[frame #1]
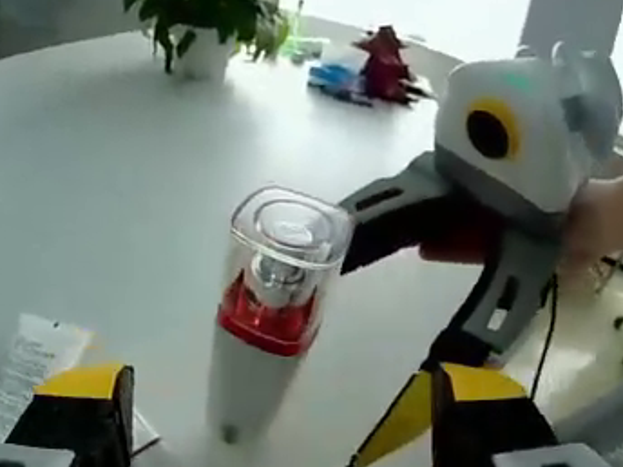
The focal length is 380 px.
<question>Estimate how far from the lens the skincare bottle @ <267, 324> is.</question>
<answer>13.9 centimetres</answer>
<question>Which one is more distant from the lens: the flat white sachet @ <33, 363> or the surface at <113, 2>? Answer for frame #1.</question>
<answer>the surface at <113, 2></answer>
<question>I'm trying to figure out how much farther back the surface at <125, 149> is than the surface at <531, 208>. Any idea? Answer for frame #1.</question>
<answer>32.5 centimetres</answer>
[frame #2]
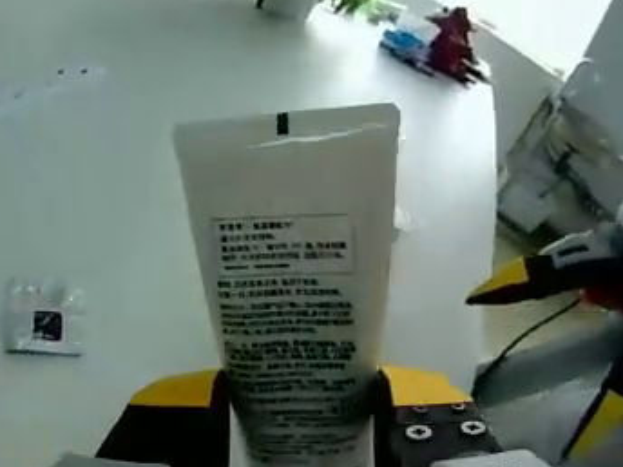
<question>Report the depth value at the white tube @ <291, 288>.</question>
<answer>9.4 centimetres</answer>
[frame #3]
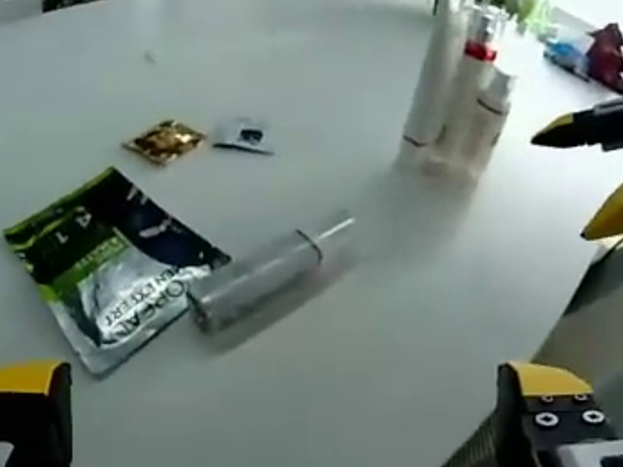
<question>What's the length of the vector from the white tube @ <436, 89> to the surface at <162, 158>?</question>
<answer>25.3 centimetres</answer>
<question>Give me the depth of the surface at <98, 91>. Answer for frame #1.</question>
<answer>63.5 centimetres</answer>
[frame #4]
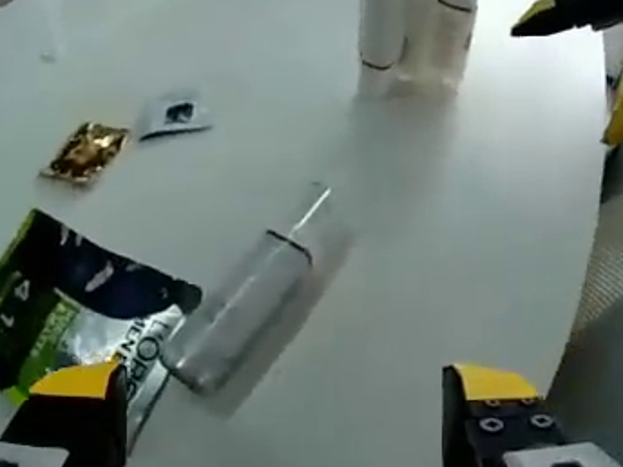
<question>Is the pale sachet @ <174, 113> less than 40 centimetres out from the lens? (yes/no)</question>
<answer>yes</answer>
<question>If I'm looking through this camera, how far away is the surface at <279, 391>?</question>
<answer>17.2 centimetres</answer>
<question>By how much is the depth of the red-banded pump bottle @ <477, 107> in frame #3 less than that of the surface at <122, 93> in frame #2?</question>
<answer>10.6 centimetres</answer>
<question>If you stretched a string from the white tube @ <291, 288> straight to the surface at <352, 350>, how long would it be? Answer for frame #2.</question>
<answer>2.4 centimetres</answer>
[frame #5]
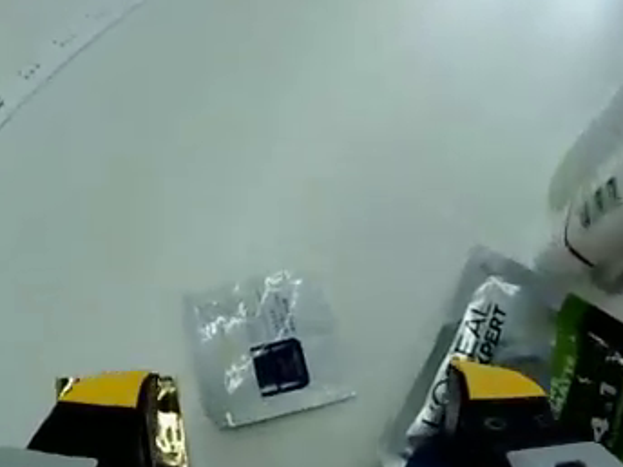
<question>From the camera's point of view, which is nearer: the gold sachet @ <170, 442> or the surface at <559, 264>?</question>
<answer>the gold sachet @ <170, 442></answer>
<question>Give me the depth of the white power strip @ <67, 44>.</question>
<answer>24.5 centimetres</answer>
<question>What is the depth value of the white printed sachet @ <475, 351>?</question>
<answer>16.1 centimetres</answer>
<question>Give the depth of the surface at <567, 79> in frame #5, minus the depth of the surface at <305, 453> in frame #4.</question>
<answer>10.0 centimetres</answer>
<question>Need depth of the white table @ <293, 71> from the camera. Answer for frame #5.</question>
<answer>23.2 centimetres</answer>
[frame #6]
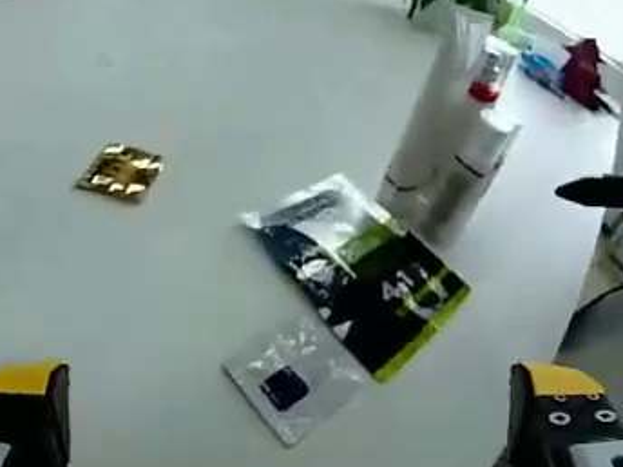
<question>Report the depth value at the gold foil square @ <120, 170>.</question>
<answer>29.5 centimetres</answer>
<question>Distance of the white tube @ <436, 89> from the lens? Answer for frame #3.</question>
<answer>30.2 centimetres</answer>
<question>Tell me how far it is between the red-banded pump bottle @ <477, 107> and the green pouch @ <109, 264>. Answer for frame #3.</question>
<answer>33.5 centimetres</answer>
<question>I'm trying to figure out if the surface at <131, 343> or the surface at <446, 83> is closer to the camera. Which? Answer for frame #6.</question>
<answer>the surface at <131, 343></answer>
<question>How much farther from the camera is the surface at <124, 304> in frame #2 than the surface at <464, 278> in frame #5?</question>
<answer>8.0 centimetres</answer>
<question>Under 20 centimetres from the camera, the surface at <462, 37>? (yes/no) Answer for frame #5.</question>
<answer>no</answer>
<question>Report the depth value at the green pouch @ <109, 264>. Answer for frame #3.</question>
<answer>23.7 centimetres</answer>
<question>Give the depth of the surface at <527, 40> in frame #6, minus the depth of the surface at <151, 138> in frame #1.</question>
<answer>70.0 centimetres</answer>
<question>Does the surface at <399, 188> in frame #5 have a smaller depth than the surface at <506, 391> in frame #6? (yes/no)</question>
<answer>yes</answer>
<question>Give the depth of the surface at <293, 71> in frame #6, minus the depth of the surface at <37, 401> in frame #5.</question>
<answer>36.3 centimetres</answer>
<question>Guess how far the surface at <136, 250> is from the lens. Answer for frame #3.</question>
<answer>24.9 centimetres</answer>
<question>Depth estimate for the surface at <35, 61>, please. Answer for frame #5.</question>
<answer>23.7 centimetres</answer>
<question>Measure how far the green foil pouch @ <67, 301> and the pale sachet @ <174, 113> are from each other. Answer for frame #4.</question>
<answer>17.4 centimetres</answer>
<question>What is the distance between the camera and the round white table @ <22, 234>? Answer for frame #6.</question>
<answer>22.8 centimetres</answer>
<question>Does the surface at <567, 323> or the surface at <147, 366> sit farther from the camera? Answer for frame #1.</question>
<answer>the surface at <567, 323></answer>
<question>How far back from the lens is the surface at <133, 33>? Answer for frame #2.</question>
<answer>55.1 centimetres</answer>
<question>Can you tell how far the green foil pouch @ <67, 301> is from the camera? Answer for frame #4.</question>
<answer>19.1 centimetres</answer>
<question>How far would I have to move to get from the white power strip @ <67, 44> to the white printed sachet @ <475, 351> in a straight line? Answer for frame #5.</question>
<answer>36.0 centimetres</answer>
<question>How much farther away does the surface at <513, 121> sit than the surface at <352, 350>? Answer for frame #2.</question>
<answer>199.4 centimetres</answer>
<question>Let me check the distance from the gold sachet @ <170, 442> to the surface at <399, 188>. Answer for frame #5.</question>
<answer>16.6 centimetres</answer>
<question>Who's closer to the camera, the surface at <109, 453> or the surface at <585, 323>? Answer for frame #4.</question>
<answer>the surface at <109, 453></answer>
